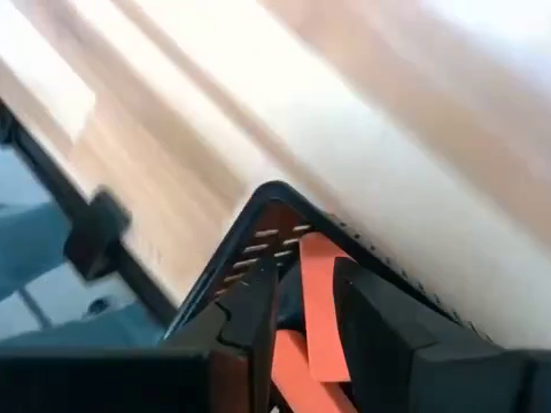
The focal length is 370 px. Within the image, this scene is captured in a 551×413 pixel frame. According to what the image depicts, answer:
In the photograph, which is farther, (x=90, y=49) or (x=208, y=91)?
(x=90, y=49)

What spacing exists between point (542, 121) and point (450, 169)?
3.1 cm

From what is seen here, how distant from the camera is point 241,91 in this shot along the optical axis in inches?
6.42

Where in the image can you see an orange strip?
(318, 327)

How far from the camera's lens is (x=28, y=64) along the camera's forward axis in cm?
21.6

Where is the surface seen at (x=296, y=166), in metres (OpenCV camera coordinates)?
(0.009, -0.017, 0.160)

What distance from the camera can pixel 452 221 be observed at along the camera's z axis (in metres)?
0.138

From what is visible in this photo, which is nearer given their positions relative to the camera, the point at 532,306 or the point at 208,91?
the point at 532,306

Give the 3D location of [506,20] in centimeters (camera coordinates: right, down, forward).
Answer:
(7.4, -6.0, 12.0)

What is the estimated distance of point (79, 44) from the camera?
19.7cm

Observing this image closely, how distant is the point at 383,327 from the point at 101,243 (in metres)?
0.184

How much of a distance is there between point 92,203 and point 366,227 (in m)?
0.154

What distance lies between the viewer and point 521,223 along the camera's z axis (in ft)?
0.423

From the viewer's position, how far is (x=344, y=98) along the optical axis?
14.6 centimetres

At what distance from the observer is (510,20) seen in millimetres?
119

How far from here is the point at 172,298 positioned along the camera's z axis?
20.5 cm

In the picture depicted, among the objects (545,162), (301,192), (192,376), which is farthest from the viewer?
(301,192)

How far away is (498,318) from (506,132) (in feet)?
0.223
